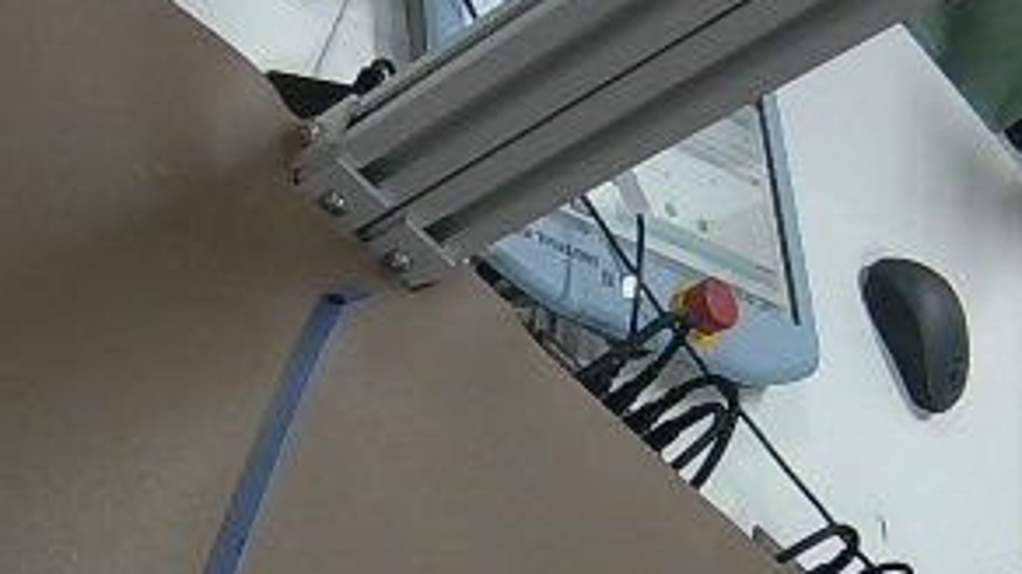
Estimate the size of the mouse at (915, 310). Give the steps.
Physical size ≈ 10.0 cm
Edges: (891, 261), (958, 396)
Size in the image = √((958 - 891)² + (396 - 261)²) = 151 px
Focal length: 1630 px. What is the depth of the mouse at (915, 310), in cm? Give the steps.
Distance from the camera = focal length · physical size / size in the image = 1630 · 10.0 / 151 = 107.9 cm
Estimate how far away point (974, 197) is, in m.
1.258
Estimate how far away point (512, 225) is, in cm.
55.2
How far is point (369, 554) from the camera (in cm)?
53.2
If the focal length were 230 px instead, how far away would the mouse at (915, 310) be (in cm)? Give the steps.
Distance from the camera = focal length · physical size / size in the image = 230 · 10.0 / 151 = 15.2 cm
